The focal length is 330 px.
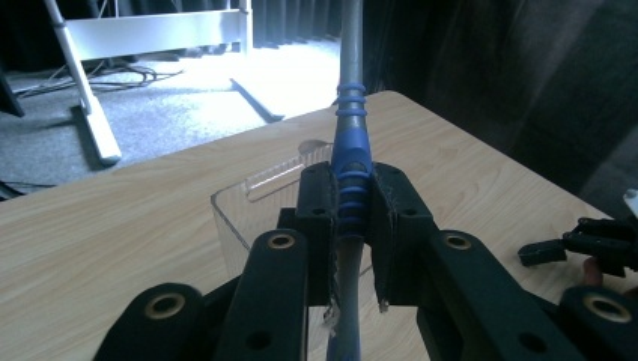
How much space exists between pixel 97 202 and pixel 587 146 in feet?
4.466

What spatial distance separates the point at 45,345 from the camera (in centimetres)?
23.2

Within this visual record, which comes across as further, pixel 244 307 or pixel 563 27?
pixel 563 27

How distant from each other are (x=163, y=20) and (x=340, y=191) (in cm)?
158.3

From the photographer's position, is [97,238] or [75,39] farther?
[75,39]

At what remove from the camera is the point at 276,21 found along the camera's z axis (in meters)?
2.248

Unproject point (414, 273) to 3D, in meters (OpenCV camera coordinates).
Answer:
(0.023, 0.022, 0.079)

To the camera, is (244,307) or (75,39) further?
(75,39)

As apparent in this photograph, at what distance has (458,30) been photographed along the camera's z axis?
4.222ft

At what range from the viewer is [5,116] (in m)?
1.361

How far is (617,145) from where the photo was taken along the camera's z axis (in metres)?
1.023

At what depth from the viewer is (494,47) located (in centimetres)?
120.5

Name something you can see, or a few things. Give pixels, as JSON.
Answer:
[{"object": "clear plastic box", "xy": [249, 199]}]

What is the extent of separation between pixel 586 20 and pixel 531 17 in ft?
0.500

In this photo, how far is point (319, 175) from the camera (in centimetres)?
9.8

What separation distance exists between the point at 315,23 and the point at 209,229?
2457 millimetres

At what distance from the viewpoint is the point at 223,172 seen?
39.0 centimetres

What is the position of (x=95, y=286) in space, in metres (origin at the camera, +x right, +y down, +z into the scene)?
(-0.184, 0.087, 0.267)
